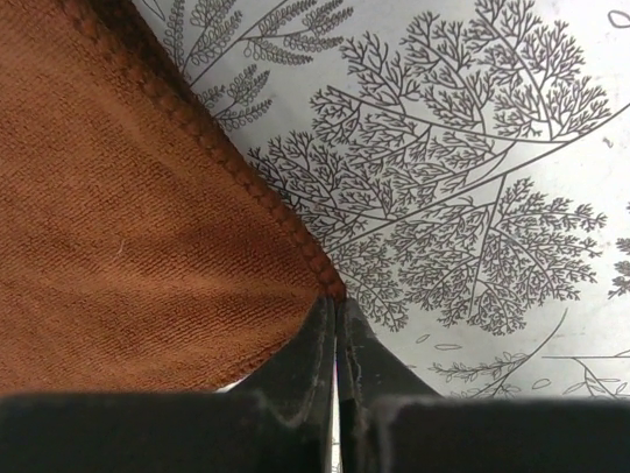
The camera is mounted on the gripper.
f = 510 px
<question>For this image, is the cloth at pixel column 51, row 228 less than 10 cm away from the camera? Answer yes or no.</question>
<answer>no</answer>
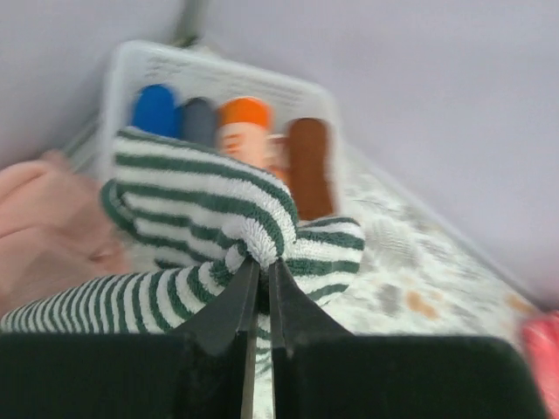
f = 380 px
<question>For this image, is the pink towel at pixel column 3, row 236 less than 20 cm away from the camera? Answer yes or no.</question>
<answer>no</answer>
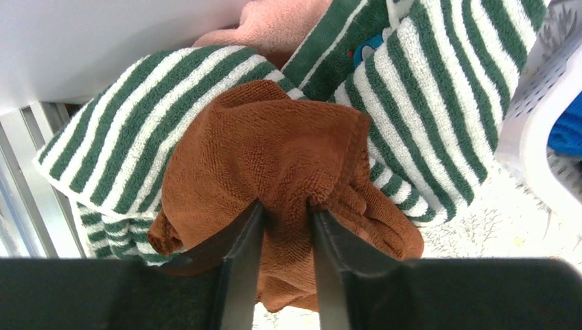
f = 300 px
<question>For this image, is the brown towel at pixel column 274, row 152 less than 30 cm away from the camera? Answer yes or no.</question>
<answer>yes</answer>
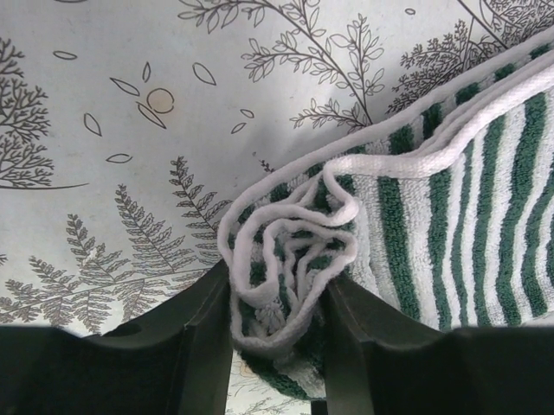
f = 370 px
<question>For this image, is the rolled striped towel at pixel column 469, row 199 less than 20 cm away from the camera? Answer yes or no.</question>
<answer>yes</answer>
